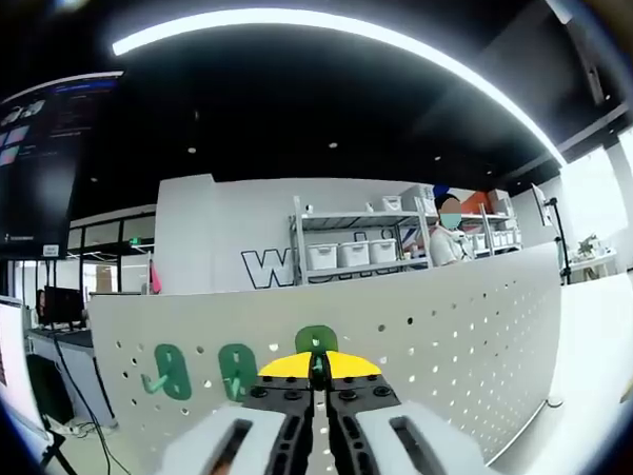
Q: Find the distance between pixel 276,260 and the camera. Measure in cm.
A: Approximately 261.9 cm.
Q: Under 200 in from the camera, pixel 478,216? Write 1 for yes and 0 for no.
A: 1
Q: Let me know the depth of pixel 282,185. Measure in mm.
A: Approximately 2909 mm.
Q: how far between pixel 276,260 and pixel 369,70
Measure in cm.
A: Approximately 231.2 cm.
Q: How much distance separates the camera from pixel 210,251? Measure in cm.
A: Approximately 238.6 cm.
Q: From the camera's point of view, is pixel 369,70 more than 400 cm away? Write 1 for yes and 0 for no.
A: 0
